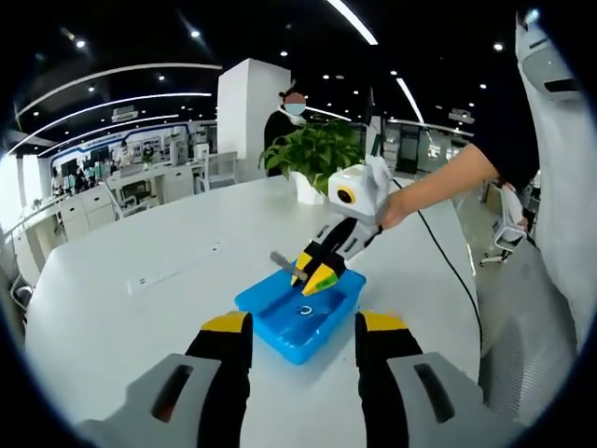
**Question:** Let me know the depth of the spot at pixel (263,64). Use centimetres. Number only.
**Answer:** 250.6

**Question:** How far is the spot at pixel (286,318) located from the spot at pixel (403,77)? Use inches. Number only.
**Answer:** 176.7

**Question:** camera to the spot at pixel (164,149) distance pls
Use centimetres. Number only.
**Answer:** 429.6

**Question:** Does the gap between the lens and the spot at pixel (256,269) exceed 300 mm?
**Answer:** yes

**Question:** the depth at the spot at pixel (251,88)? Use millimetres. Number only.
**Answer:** 2552

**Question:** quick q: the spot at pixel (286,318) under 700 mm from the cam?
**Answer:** yes

